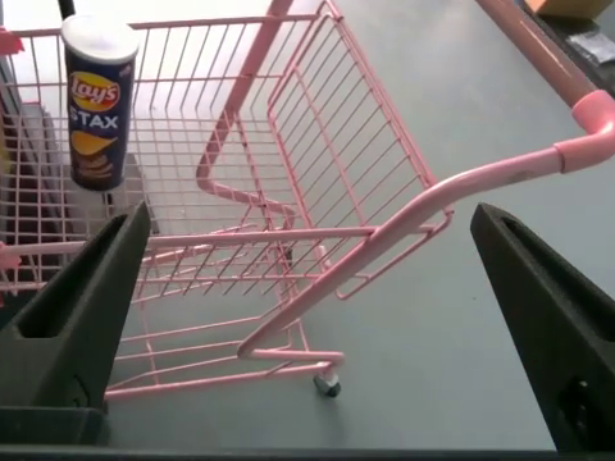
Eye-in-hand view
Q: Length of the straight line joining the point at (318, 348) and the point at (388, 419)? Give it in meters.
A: 0.246 m.
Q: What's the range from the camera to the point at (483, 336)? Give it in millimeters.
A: 1335 mm.
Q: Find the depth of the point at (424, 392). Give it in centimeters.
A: 116.9 cm.
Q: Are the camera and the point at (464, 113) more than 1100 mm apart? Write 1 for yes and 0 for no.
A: 1
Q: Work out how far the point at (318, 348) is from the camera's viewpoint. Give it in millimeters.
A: 1140 mm.
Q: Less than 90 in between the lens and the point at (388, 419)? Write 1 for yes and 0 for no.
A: 1
